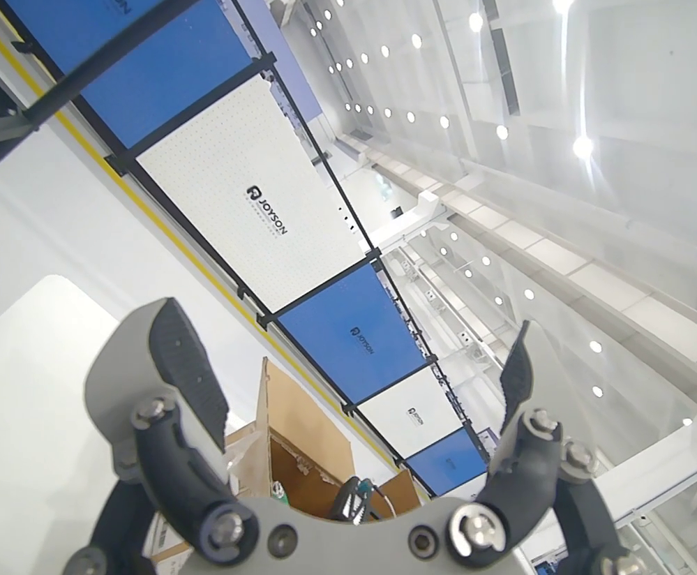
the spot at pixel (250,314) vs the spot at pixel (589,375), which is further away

The spot at pixel (589,375), it's more distant.

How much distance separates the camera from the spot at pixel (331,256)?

2.72 meters, roughly.

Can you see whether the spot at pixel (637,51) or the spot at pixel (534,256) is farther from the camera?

The spot at pixel (534,256), I'd say.

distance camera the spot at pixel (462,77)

Somewhere near 9.05 meters.

